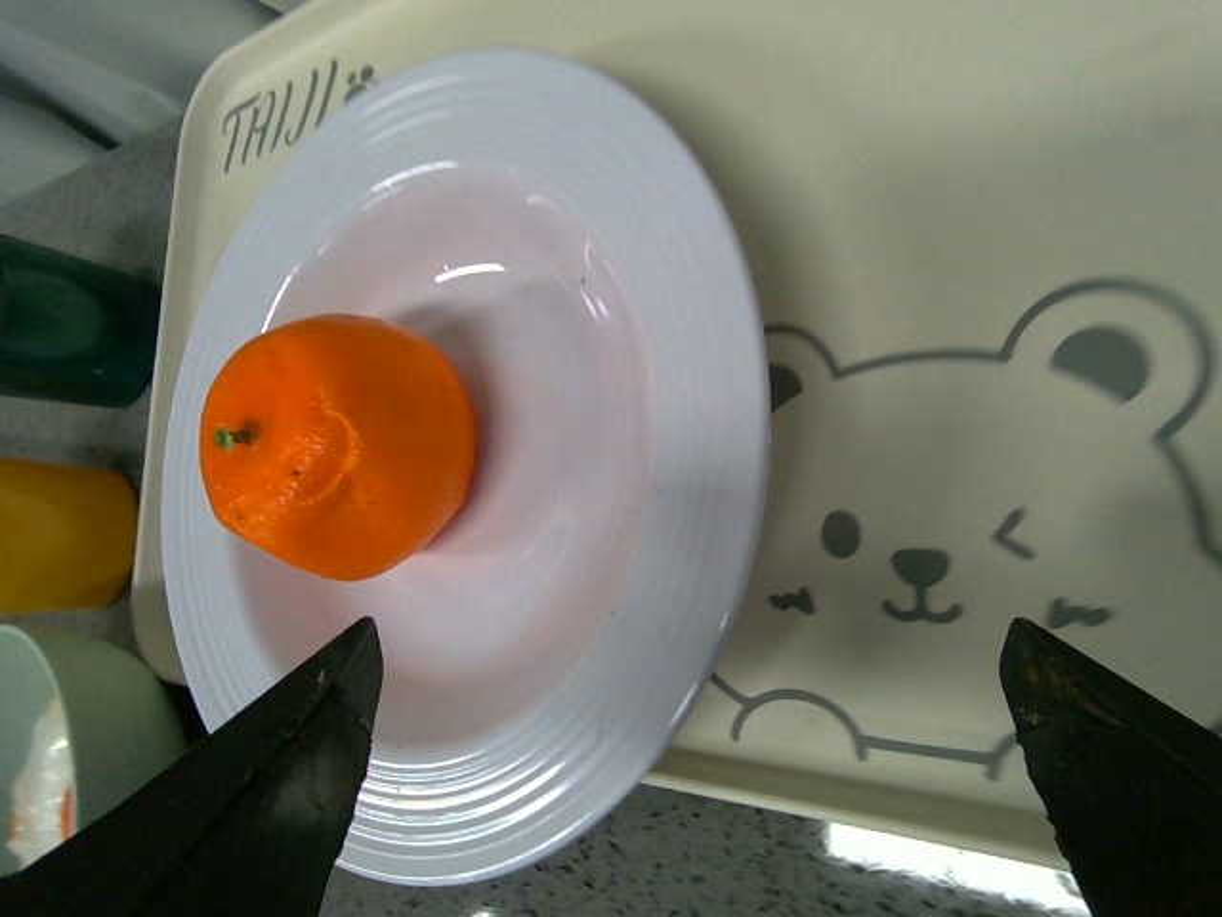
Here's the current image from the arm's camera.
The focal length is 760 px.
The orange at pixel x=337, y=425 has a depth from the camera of 18.4 cm.
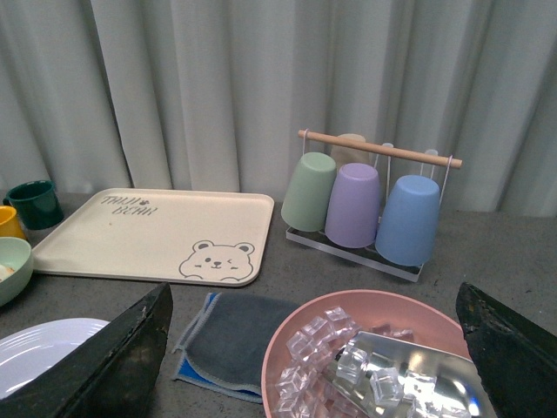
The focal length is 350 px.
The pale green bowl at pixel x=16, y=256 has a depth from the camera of 52.2 cm.
